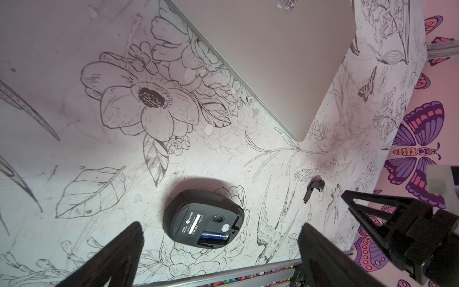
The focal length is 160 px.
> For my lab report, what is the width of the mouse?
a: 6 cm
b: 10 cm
a
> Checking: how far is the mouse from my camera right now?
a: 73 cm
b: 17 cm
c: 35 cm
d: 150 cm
b
